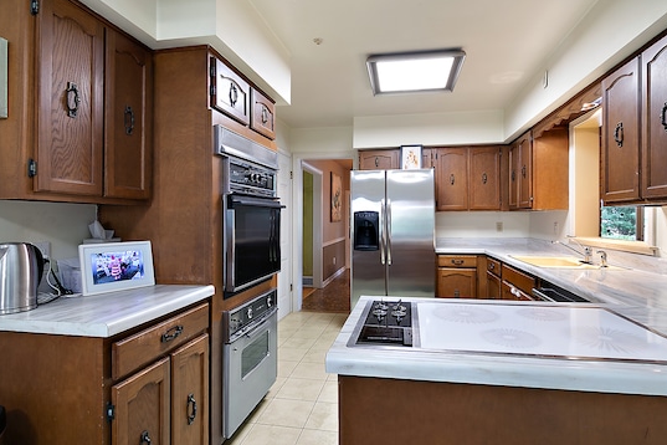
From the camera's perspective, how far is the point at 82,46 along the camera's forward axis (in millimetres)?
1562

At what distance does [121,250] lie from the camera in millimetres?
1753

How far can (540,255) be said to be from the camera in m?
3.29

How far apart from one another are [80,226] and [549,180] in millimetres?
3598

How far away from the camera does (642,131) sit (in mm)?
1645

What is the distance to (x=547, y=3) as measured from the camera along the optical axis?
6.39 ft

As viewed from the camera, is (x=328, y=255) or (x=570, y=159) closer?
(x=570, y=159)

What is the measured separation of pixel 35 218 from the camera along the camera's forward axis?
170 centimetres

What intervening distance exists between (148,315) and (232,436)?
3.61 feet

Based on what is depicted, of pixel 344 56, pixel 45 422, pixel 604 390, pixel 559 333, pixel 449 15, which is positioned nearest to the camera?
pixel 604 390

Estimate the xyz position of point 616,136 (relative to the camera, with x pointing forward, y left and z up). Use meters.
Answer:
(1.85, -1.57, 0.48)

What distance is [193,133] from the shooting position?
6.04 ft

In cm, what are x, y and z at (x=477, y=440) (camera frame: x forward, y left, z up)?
(81, -35, -53)

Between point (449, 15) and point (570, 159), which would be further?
point (570, 159)

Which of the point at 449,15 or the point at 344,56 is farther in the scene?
the point at 344,56

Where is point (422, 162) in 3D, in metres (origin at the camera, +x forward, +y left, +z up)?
(4.07, -1.06, 0.70)

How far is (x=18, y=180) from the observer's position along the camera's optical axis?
53.6 inches

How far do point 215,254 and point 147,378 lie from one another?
2.11ft

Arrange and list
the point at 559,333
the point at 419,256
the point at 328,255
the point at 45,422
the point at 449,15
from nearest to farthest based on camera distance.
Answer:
the point at 559,333
the point at 45,422
the point at 449,15
the point at 419,256
the point at 328,255

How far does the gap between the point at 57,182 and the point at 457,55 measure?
2456 millimetres

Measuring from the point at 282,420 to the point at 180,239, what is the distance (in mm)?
1258

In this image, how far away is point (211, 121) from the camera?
5.97 ft

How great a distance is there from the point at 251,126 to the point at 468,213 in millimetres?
3013
